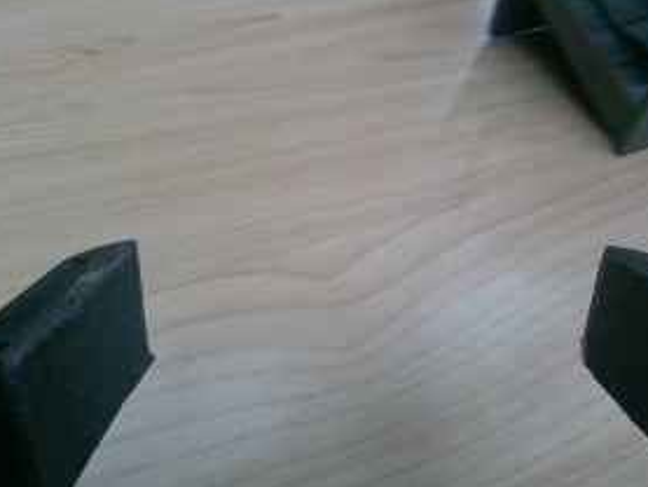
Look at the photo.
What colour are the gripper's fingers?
The gripper's fingers are black.
Point (x=167, y=368) is less than 0.2 m from camera, true? True or false?
True.
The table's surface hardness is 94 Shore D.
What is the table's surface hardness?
94 Shore D
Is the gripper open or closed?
It is open.
Camera-to-point (x=616, y=132) range (meters)? No need to be exact. Reply in plain English.
Its depth is about 0.20 m.
What depth would a depth sensor at the camera report for point (x=618, y=47) (meters)? No need to be exact. Reply in plain English.
0.20 m.
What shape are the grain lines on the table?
The grain lines are wavy and curved.
